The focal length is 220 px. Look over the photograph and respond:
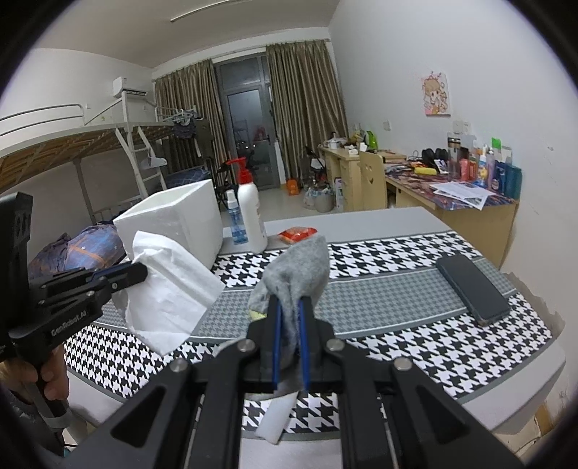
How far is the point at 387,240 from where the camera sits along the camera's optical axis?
0.443m

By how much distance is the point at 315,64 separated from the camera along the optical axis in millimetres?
2846

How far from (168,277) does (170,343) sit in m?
0.060

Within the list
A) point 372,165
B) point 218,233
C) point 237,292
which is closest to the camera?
point 237,292

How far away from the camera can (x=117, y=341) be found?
26.6 centimetres

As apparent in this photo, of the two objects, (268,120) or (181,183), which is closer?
(181,183)

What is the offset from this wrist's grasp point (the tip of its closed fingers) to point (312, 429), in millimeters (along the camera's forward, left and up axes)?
(27, -21, -138)

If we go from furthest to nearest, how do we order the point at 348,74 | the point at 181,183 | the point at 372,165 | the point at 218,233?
1. the point at 181,183
2. the point at 348,74
3. the point at 372,165
4. the point at 218,233

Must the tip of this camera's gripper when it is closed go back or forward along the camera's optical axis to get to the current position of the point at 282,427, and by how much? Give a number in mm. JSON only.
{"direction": "forward", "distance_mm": 28}

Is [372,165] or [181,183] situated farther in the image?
[181,183]

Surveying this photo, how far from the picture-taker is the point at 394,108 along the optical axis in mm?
1624

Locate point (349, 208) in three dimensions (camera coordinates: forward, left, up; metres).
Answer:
(2.046, -0.572, 0.356)

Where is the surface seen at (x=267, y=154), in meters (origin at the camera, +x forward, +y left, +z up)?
(3.818, 0.400, 1.664)

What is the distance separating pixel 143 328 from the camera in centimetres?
15.5

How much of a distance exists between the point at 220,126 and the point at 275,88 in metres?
1.175

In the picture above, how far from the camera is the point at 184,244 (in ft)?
1.171

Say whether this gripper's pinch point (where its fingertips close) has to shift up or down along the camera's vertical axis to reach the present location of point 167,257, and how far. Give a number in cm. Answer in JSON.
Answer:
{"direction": "up", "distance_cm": 2.5}

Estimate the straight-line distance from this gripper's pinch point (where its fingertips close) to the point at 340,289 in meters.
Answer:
0.223

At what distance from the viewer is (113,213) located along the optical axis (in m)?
2.093

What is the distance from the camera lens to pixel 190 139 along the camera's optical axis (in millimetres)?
3408

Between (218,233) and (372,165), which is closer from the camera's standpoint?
(218,233)

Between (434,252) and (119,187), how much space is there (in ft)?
11.427

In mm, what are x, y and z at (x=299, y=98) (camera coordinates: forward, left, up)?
(3168, -170, 2502)

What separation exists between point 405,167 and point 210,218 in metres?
1.116

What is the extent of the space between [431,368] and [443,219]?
59.5cm

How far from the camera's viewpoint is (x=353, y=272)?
14.40 inches

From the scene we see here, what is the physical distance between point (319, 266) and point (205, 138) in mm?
3836
